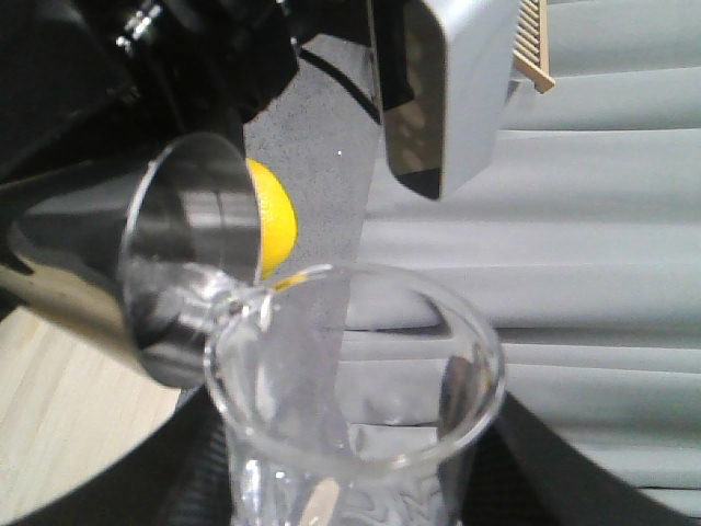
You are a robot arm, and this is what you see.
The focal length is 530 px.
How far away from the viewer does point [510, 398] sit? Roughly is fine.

That's 10 centimetres.

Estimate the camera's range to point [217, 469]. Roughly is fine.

9 centimetres or so.

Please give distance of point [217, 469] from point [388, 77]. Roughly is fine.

That's roughly 10 centimetres.

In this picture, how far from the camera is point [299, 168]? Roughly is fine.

Point [299, 168] sits about 58 centimetres away.

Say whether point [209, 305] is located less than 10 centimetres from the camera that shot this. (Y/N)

N

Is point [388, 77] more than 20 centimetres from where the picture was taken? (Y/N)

N

